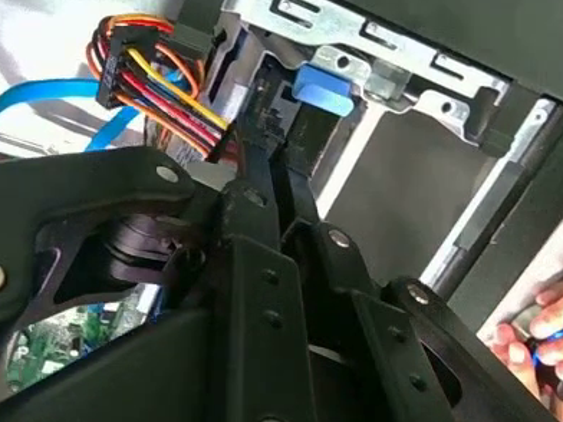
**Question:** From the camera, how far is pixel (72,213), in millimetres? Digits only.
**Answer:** 89

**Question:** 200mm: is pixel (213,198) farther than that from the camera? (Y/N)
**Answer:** N.

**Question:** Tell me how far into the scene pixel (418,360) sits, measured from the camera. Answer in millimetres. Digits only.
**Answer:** 96

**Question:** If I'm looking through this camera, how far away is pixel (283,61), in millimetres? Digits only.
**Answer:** 161

